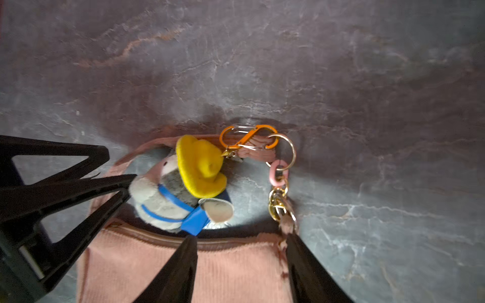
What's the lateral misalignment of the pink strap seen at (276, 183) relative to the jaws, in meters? right: 0.033 m
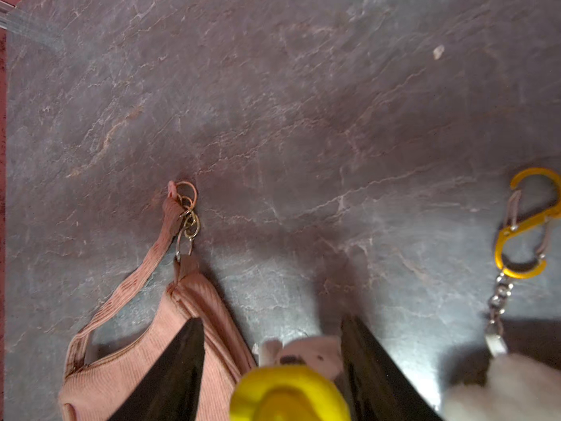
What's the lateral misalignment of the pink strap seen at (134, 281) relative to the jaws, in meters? left: 0.145 m
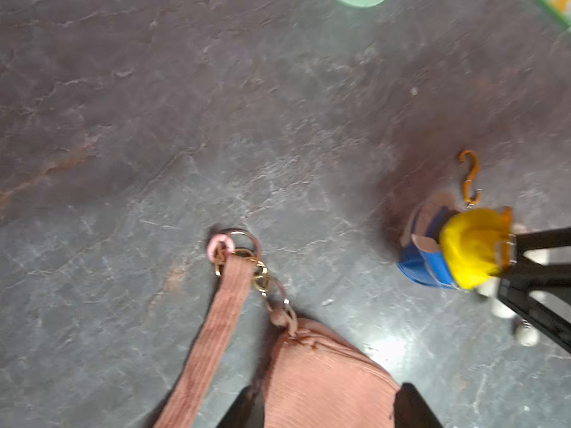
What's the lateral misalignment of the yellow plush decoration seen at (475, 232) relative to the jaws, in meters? right: 0.102 m
